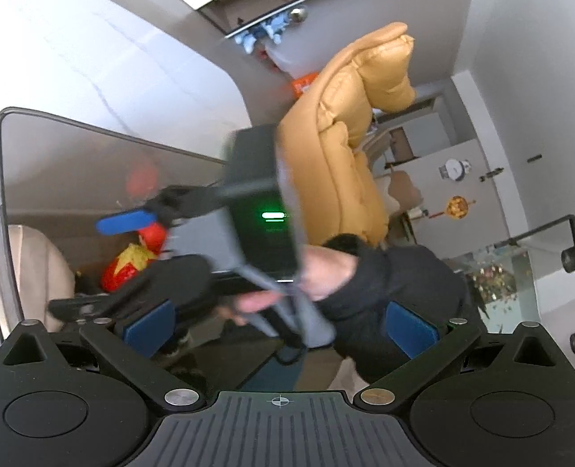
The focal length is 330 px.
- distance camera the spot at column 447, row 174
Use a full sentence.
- The spot at column 447, row 174 sits 16.0 ft from the camera.
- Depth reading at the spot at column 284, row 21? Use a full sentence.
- The range from the camera to the spot at column 284, row 21 is 7.5 ft.
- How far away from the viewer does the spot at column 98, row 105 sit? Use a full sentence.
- The photo places the spot at column 98, row 105 at a depth of 1.3 ft.
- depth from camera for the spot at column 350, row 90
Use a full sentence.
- The camera is separated from the spot at column 350, row 90 by 4.0 ft.
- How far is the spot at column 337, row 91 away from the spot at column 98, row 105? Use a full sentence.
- The 3D distance between the spot at column 337, row 91 and the spot at column 98, row 105 comes to 3.3 ft.
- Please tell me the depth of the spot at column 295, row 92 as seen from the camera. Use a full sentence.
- The depth of the spot at column 295, row 92 is 11.3 ft.
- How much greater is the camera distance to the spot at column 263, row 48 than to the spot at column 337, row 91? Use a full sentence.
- The camera's distance to the spot at column 263, row 48 is greater than its distance to the spot at column 337, row 91 by 4.9 ft.
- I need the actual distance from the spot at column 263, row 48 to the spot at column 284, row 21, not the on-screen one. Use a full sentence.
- The straight-line distance between the spot at column 263, row 48 and the spot at column 284, row 21 is 1.5 ft.
